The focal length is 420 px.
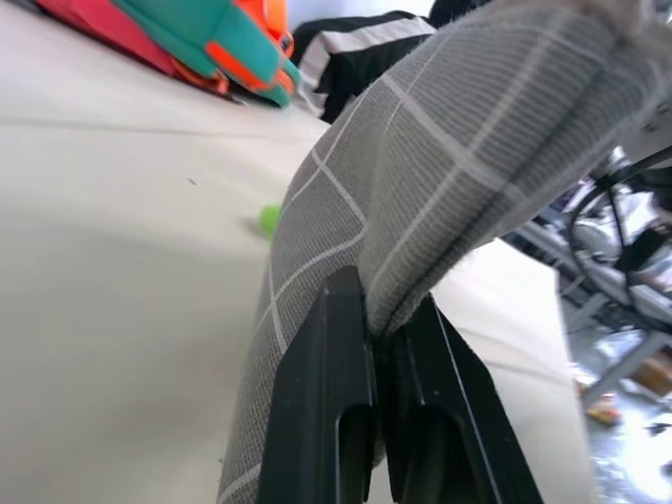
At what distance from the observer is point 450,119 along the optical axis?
0.071 meters

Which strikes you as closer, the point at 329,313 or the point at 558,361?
the point at 329,313

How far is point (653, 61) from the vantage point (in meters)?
0.063

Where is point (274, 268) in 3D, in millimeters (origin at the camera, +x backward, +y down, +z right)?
(-125, 5, -18)

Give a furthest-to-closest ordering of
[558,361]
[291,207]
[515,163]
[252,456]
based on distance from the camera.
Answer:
[558,361]
[291,207]
[252,456]
[515,163]

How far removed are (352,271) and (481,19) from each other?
0.182 ft

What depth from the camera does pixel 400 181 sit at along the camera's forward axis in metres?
0.074

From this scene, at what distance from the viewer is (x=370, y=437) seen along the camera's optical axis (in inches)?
2.40

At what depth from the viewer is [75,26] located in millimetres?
464

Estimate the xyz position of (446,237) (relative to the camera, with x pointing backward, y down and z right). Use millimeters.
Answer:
(-64, -2, 17)

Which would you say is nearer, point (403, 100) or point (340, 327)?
point (340, 327)

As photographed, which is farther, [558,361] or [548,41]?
[558,361]

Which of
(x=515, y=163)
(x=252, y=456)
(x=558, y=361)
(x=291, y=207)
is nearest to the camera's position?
(x=515, y=163)

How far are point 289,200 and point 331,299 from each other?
7.9 cm

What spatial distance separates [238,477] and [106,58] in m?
0.491

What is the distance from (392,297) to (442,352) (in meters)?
0.011

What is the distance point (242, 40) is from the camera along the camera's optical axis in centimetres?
51.4

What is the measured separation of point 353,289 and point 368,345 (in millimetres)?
11

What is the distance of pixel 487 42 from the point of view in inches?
2.87

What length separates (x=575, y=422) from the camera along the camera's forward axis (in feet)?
1.034

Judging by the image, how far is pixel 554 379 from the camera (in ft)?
1.165

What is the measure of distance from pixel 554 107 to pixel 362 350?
0.152 feet

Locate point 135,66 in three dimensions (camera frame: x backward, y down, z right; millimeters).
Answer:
(-468, -214, -227)
